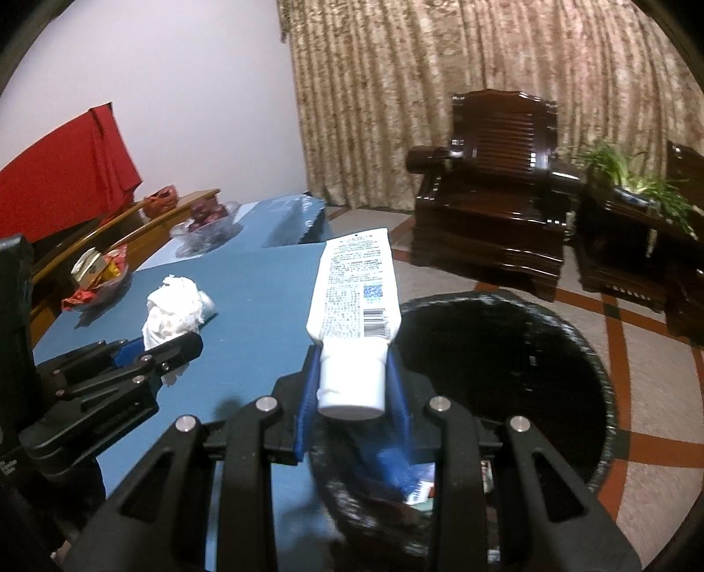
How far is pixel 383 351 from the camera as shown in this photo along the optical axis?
114mm

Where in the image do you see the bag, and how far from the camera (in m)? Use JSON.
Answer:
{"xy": [172, 312], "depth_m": 0.151}

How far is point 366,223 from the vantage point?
208.3 cm

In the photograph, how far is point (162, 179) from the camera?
1.44m

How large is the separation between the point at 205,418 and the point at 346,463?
18.8cm

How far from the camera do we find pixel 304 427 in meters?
0.07

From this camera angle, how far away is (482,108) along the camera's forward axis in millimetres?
1280

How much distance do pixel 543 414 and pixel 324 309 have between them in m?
0.36

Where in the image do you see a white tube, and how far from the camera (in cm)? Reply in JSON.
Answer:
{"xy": [354, 308], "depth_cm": 13.7}

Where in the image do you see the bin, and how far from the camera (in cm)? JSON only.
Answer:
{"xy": [505, 365], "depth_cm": 33.6}

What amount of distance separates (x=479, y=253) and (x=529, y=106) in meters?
1.06

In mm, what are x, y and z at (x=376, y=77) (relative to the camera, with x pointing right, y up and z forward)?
(189, 1701, 1674)

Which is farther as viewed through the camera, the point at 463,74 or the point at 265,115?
the point at 265,115

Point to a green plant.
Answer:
(637, 185)

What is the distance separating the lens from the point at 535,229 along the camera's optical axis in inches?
37.43

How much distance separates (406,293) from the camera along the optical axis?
1259 millimetres

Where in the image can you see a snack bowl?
[99, 281]

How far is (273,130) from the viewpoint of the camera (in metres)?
2.10

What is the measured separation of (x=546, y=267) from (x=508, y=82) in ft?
4.13

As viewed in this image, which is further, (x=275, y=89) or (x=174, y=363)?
(x=275, y=89)

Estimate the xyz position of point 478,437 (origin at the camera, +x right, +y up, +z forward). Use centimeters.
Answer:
(3.5, -4.1, 6.1)

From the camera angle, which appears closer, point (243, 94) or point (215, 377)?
point (215, 377)
